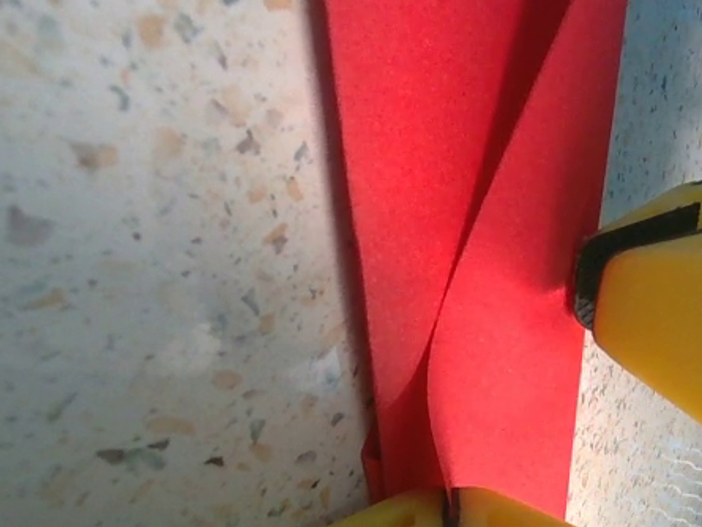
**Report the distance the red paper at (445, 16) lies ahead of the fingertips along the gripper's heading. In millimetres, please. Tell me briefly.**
Roughly 15mm.

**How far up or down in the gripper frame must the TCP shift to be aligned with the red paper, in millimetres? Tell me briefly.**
69mm up relative to the gripper axis.

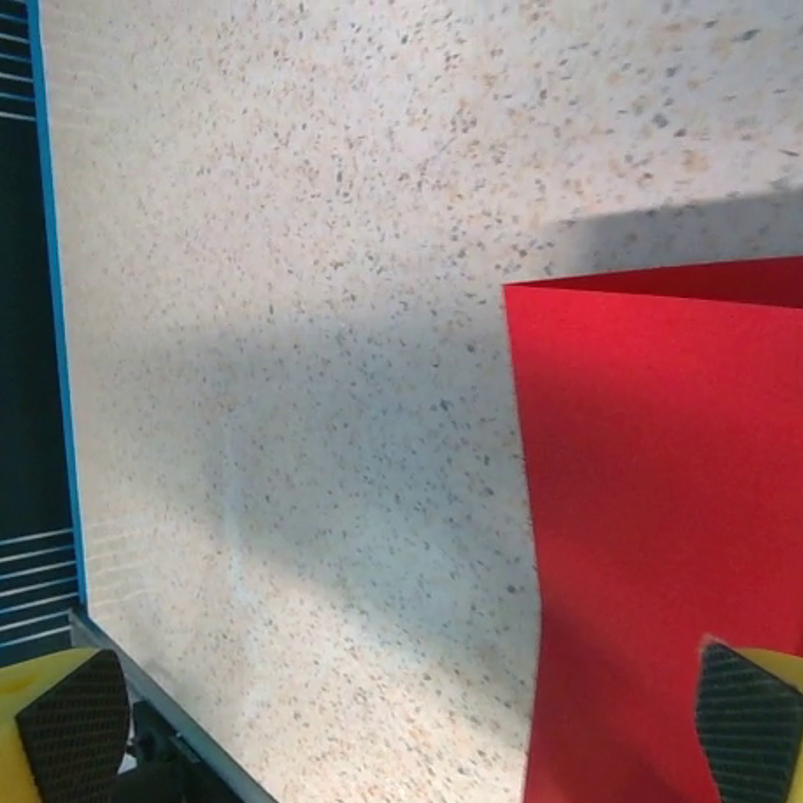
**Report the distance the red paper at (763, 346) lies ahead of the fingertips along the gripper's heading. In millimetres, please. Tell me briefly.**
Roughly 87mm.

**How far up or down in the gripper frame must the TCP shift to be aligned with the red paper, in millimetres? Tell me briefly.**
18mm up relative to the gripper axis.

